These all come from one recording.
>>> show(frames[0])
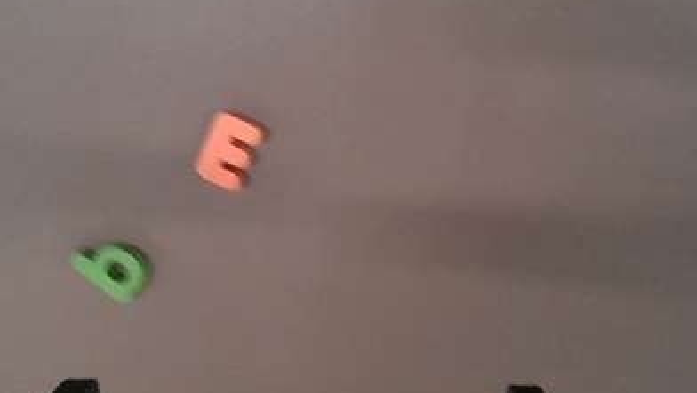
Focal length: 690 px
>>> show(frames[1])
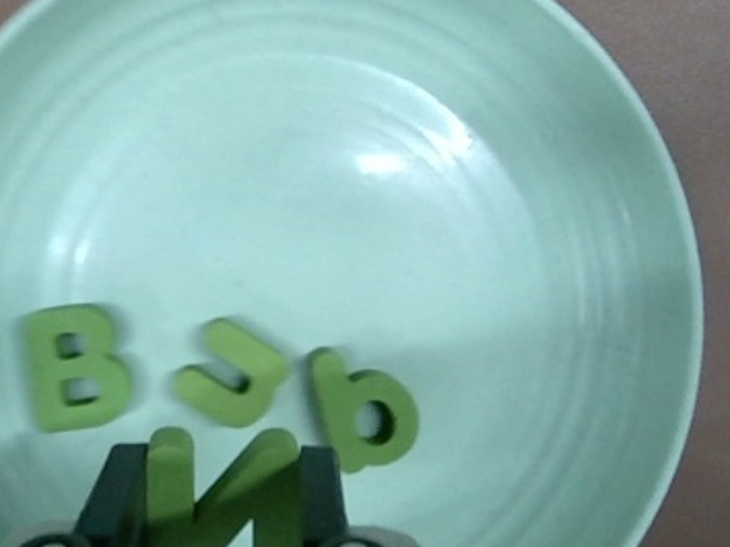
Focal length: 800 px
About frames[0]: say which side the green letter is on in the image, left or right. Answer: Left
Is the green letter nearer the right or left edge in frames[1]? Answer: Left
